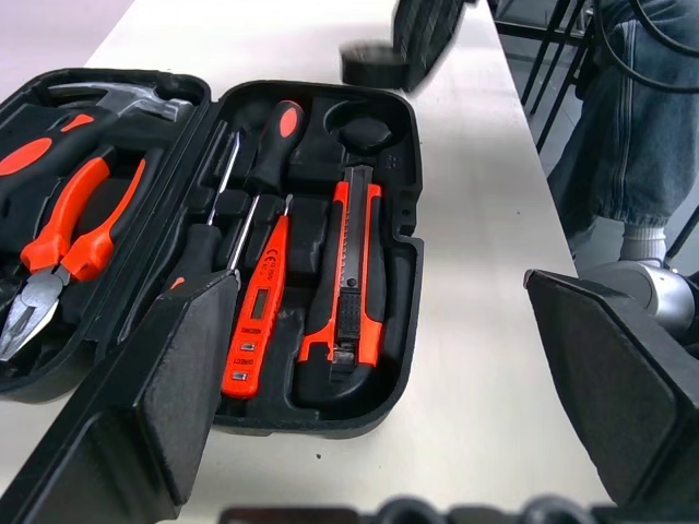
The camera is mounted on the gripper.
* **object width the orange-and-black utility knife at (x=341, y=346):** 3.4 cm
